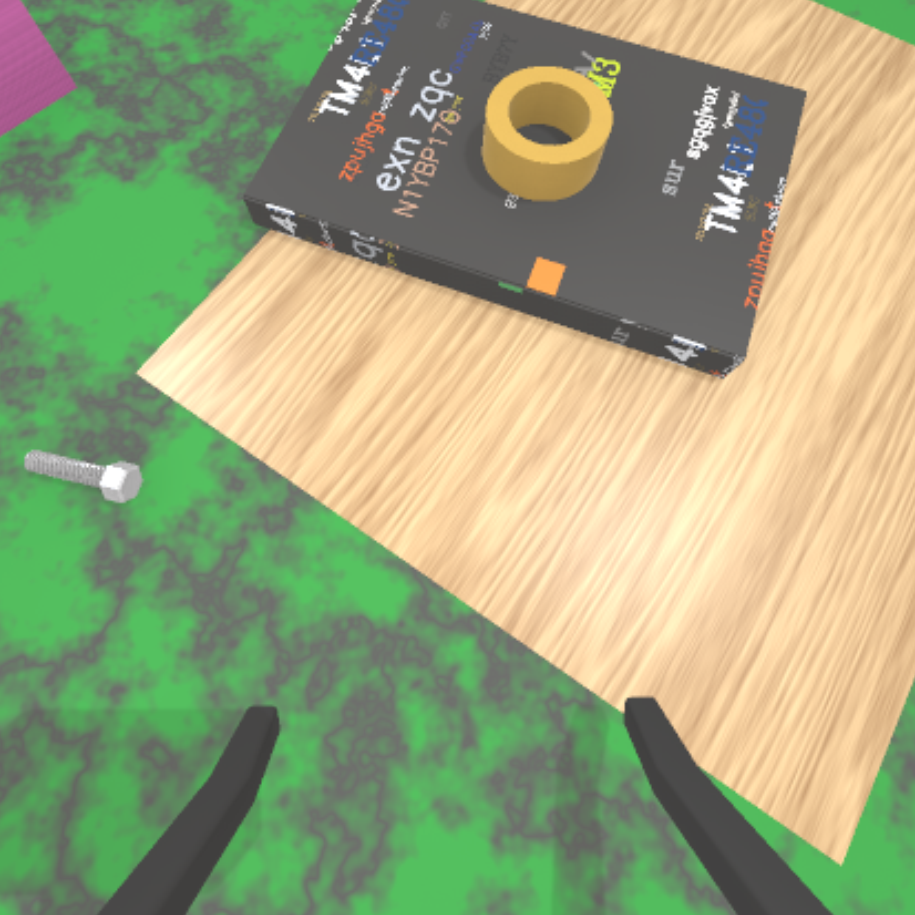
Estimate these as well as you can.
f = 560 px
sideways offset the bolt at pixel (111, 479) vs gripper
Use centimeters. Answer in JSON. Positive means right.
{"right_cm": -11.7}
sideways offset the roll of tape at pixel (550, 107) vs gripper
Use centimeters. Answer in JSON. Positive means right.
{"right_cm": 4.3}
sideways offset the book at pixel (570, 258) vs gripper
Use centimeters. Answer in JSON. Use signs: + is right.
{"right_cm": 4.8}
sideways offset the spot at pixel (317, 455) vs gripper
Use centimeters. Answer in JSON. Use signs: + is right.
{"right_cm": -4.9}
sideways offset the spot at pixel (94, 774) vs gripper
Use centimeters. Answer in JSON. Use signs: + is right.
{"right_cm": -11.3}
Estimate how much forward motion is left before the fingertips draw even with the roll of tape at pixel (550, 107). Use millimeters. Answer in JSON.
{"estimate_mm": 129}
